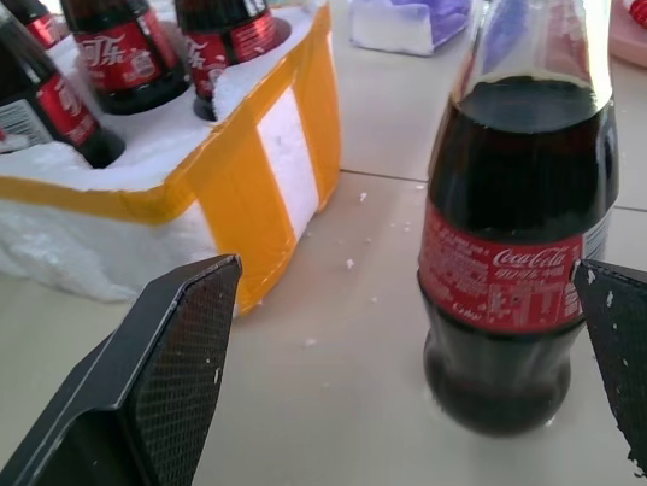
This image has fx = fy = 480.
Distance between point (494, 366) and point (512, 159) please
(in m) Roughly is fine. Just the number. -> 0.08
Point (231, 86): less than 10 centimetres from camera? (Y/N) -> N
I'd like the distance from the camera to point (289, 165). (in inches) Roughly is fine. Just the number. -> 10
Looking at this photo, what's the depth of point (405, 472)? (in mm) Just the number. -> 184
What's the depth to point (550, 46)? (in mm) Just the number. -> 105
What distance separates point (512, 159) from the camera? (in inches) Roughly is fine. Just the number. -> 5
